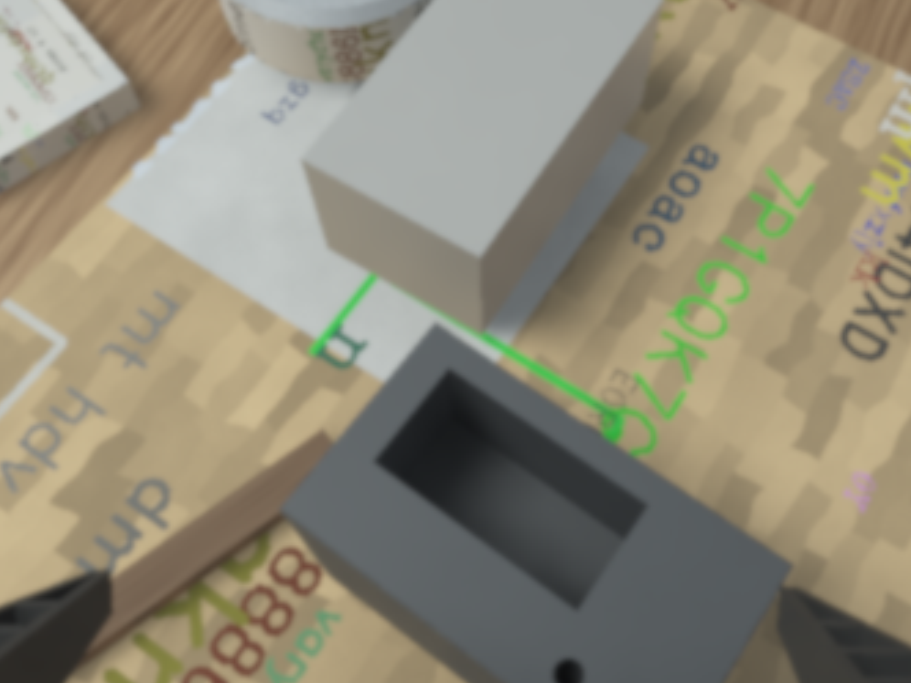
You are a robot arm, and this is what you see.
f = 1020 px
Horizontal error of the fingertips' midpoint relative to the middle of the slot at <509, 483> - 3.4 centimetres
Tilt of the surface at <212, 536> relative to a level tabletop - 1°
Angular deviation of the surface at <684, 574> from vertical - 90°
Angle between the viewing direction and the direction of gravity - 23°
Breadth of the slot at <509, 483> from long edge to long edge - 2.6 centimetres
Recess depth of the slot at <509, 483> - 3.5 centimetres
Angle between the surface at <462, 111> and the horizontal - 0°
